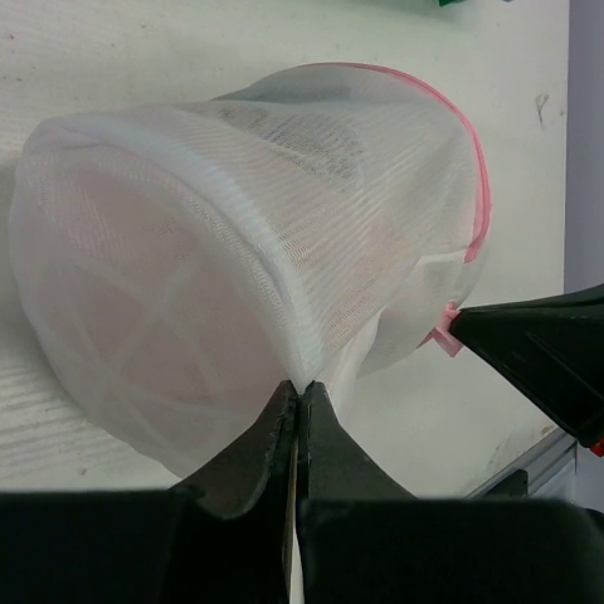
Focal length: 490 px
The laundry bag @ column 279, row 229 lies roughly 1.9in from the fingertips.
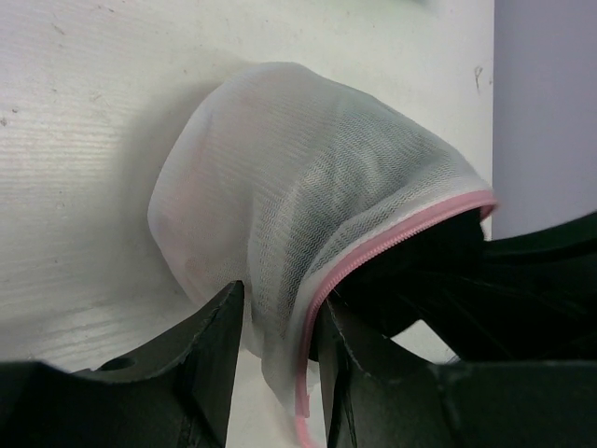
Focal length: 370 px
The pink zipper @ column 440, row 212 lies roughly 2.6in from the fingertips.
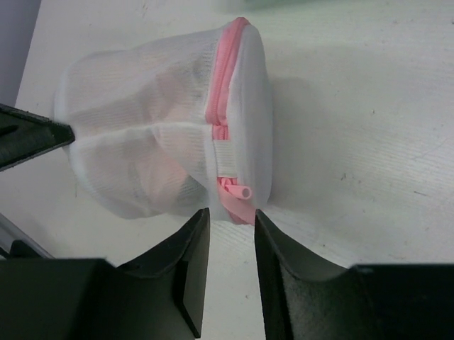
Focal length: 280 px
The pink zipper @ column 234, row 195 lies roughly 1.0in from the fingertips.
